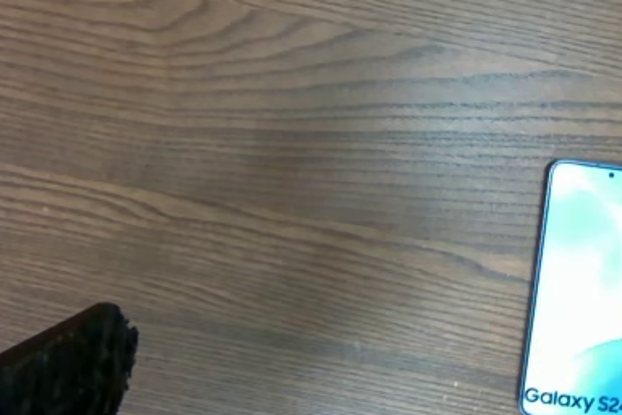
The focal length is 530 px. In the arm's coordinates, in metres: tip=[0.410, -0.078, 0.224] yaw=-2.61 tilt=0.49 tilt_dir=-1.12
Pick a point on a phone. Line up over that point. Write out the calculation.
Phone: pixel (606, 203)
Going straight down, the gripper lands at: (368, 214)
Error right in the image ≈ 0.144 m
Error up in the image ≈ 0.009 m
Image right, in the arm's axes = (cos(yaw), sin(yaw)) = (cos(-2.61), sin(-2.61)) = (-0.862, -0.507)
Image up, in the arm's axes = (-sin(yaw), cos(yaw)) = (0.507, -0.862)
Move = error right × image right + error up × image up = 0.144 × (-0.862, -0.507) + 0.009 × (0.507, -0.862) = (-0.120, -0.081) m
Goal = tip + move = (0.410, -0.078) + (-0.120, -0.081) = (0.290, -0.159) m
Length of the move = √((-0.120)² + (-0.081)²) = 0.145 m
Lined up before moving (within 0.02 m)? 0.145 ≥ 0.02, so no
